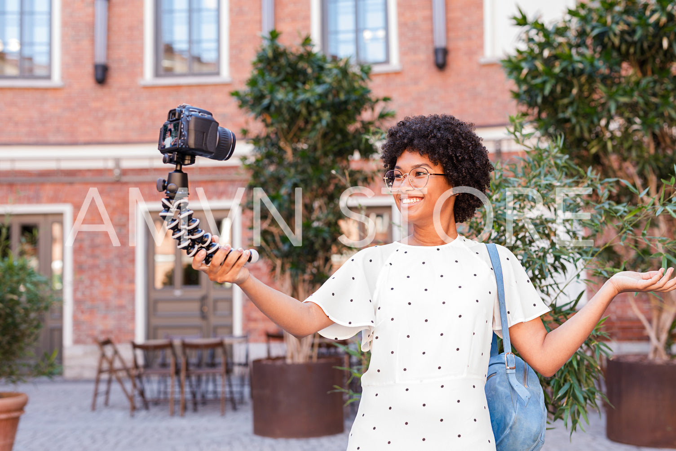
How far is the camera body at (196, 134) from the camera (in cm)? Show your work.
Opposite edges: (159, 137), (235, 137)
Actual size ≈ 17.4 cm
Apparent size = 235 − 159 = 76 px
Focal length ≈ 620 px
Distance from the camera = focal length × actual size / apparent size = 620 × 17.4 / 76 = 141.9 cm
